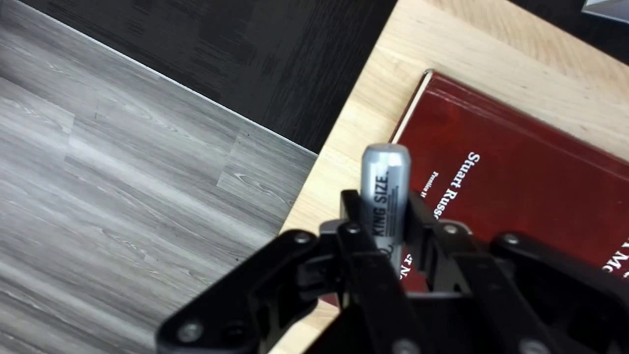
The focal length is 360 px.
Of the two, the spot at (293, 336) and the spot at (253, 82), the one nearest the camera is the spot at (293, 336).
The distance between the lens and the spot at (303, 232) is 12.3 cm.
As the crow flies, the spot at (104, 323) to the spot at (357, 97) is 172.4 cm.
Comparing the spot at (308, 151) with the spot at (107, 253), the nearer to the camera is the spot at (308, 151).
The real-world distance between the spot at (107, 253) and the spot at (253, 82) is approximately 91.9 cm.
